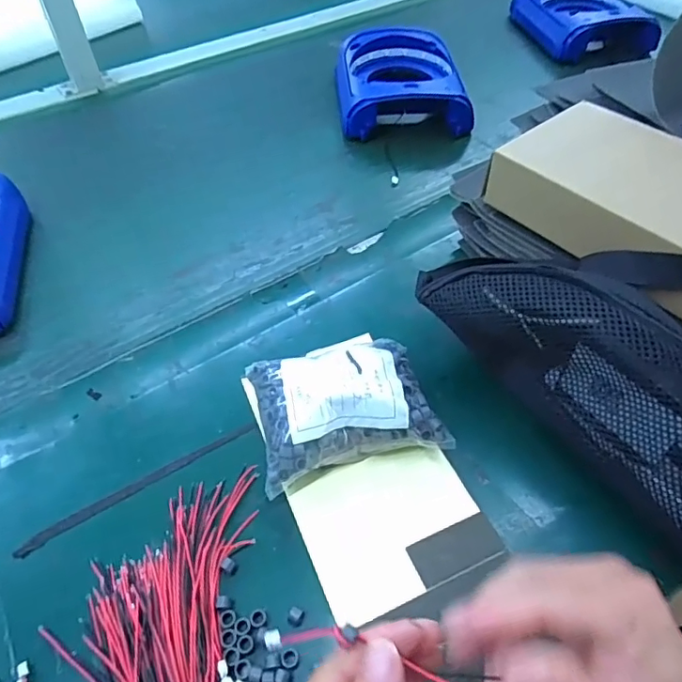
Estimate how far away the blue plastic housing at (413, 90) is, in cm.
73.5
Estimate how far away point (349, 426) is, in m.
0.372
